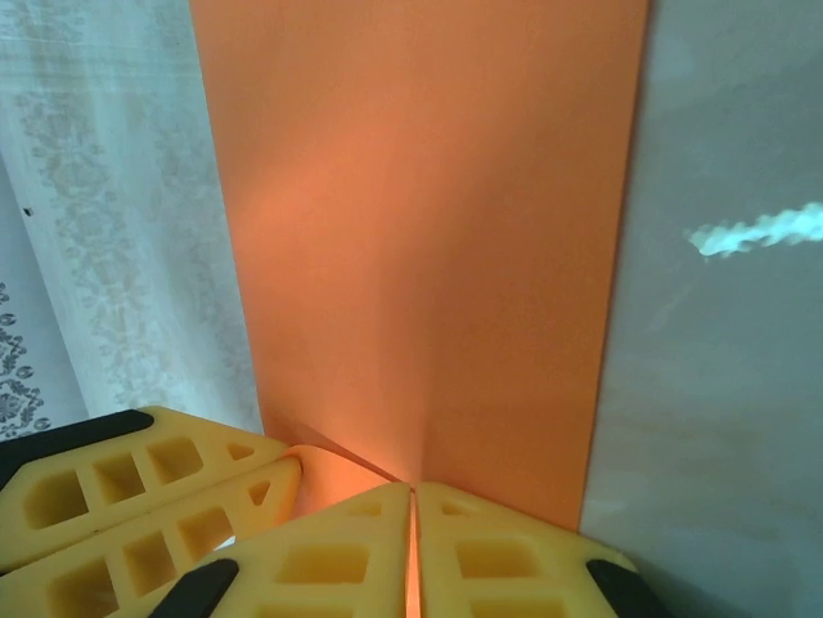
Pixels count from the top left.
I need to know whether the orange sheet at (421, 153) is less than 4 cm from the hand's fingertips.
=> No
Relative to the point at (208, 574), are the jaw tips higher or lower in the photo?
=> Higher
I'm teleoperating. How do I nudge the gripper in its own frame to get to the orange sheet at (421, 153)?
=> Right: 0.1 cm, then up: 6.1 cm, then forward: 0.9 cm
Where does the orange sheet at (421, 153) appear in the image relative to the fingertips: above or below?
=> Above
